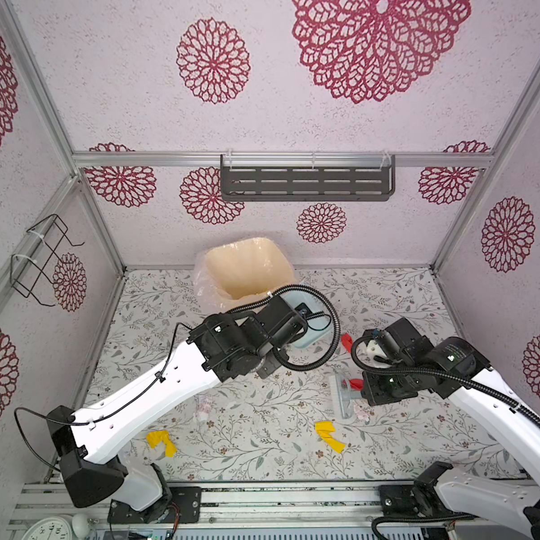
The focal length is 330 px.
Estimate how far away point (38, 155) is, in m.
0.833
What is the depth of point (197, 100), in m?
0.838
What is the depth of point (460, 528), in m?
0.737
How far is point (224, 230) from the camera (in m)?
1.163
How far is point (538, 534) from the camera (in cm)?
44.2
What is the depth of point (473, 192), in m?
1.031
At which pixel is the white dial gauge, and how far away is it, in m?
(51, 528), 0.694 m
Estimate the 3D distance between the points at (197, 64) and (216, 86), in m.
0.060
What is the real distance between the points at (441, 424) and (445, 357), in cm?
50.4
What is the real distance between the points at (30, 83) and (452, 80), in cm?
99.5
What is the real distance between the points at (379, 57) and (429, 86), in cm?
15.3
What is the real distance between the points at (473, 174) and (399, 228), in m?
0.260
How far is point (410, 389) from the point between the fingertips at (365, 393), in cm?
17.0
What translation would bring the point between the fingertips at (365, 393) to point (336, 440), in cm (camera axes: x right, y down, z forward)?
-3.9, 15.1, 11.3
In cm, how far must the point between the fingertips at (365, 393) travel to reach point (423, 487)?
21.0
